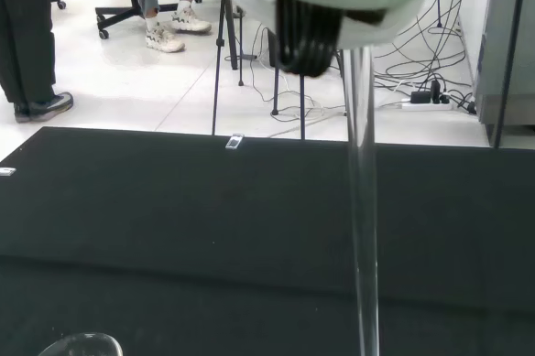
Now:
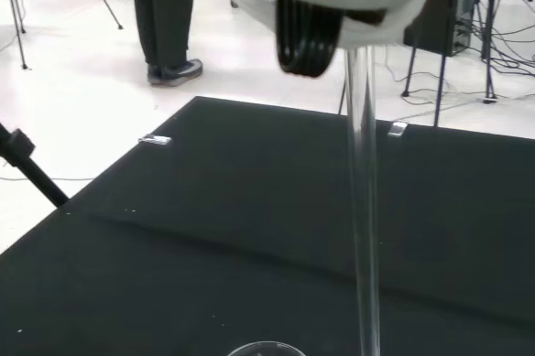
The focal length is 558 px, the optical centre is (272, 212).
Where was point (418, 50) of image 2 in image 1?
[284, 71]
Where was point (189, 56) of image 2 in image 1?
[56, 90]
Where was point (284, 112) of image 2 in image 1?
[129, 135]
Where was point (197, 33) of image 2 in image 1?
[65, 66]
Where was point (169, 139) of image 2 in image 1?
[13, 170]
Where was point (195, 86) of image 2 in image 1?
[65, 118]
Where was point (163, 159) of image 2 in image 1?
[5, 189]
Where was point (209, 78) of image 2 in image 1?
[82, 110]
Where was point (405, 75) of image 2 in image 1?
[273, 95]
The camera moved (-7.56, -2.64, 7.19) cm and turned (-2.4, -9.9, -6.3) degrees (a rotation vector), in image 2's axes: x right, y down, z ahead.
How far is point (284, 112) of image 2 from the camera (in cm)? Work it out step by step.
In image 1: (129, 135)
Lens distortion: small
With the camera's turn undone = (129, 135) rotated by (2.4, 9.9, 6.3) degrees = (238, 104)
Disparity in x = 238 − 284 = -46 px
Pixels from centre = 238 − 272 = -34 px
Depth = (focal length × move right − pixels from centre × move ahead) ÷ disparity = (558 × (-7.56) − (-34) × 7.19) ÷ (-46) = (-4218.48 − (-244.46)) ÷ (-46) = -3974.02 ÷ (-46) = 86.4 cm
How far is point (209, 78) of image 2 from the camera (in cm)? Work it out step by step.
In image 1: (82, 110)
Lens distortion: small
With the camera's turn undone = (82, 110) rotated by (2.4, 9.9, 6.3) degrees = (196, 76)
Disparity in x = 196 − 209 = -13 px
Pixels from centre = 196 − 272 = -76 px
Depth = (focal length × move right − pixels from centre × move ahead) ÷ disparity = (558 × (-7.56) − (-76) × 7.19) ÷ (-13) = (-4218.48 − (-546.44)) ÷ (-13) = -3672.04 ÷ (-13) = 282.5 cm
